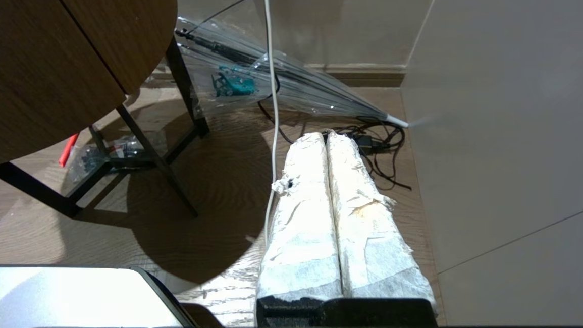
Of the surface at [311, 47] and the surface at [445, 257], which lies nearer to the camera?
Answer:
the surface at [445, 257]
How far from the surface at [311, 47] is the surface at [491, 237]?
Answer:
567 millimeters
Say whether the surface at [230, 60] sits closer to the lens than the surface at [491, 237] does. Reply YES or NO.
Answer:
NO
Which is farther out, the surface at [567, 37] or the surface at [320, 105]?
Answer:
the surface at [320, 105]
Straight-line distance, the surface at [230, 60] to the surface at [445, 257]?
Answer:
618 millimeters
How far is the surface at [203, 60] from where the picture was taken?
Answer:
755 millimeters
